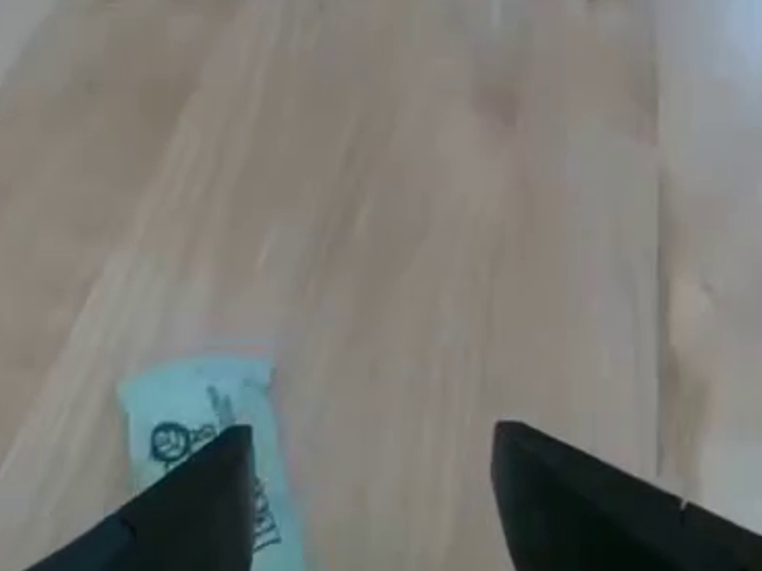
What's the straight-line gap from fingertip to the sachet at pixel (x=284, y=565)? 0.034 m, roughly.
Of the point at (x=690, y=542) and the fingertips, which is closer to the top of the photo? The fingertips are closer to the top edge than the point at (x=690, y=542).
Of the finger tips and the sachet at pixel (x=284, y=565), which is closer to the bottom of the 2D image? The sachet at pixel (x=284, y=565) is closer to the bottom edge than the finger tips.
